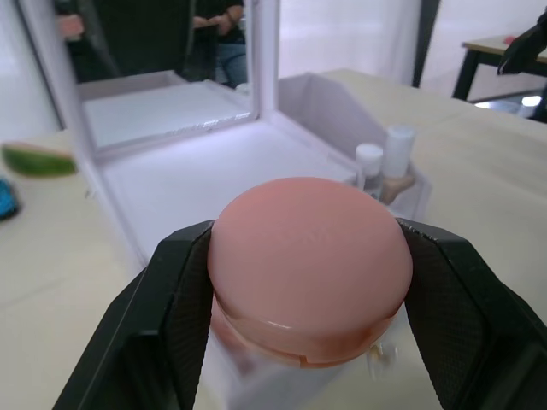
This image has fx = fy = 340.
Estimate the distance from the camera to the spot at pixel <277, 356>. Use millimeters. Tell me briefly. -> 75 millimetres or so.
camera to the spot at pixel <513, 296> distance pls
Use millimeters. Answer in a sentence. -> I'd estimate 62 millimetres.
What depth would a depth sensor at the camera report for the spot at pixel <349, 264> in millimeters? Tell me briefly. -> Roughly 82 millimetres from the viewpoint.
